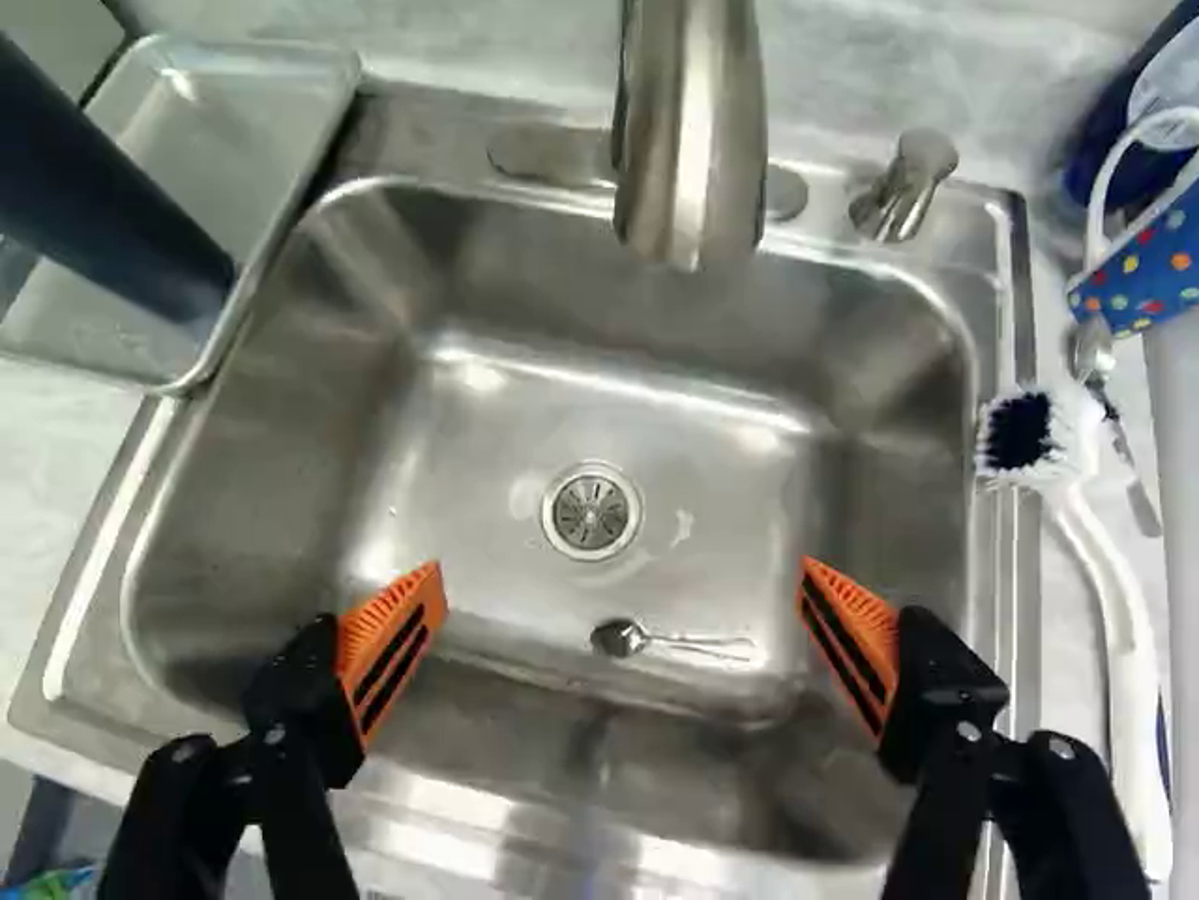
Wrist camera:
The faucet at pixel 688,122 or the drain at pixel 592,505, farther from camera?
the drain
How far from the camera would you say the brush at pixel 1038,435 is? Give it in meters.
0.270m
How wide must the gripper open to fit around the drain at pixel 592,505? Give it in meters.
0.108m
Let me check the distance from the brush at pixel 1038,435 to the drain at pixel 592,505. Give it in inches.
14.7in
